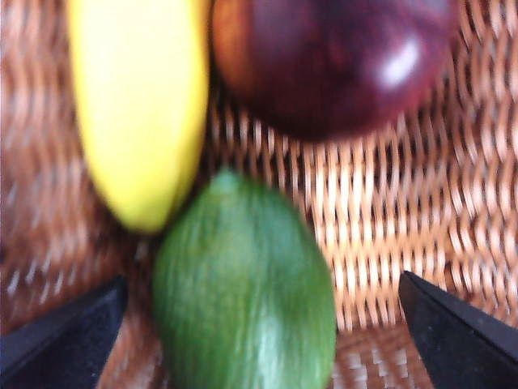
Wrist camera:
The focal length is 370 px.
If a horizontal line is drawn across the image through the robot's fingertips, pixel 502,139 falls above it.
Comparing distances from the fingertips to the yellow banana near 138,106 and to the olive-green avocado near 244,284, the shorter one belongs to the olive-green avocado.
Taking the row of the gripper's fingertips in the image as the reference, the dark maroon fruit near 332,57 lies above it.
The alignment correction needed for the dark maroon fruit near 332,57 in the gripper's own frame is 1.5cm right and 7.1cm up.
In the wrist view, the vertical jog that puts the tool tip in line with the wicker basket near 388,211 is 0.7cm up.
